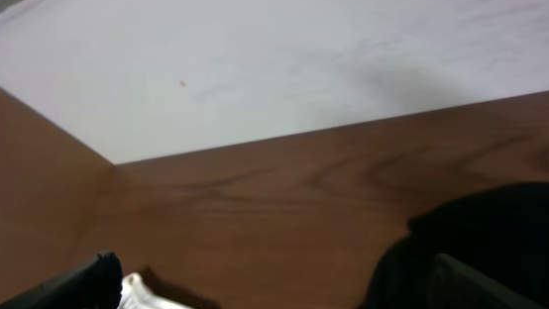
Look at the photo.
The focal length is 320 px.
Compared with the jaws, is the black fabric located at <508, 229> on the left or the right? right
If the gripper moves 35 cm in the direction it points, is it still short of the black fabric located at <508, 229>, or not? No.
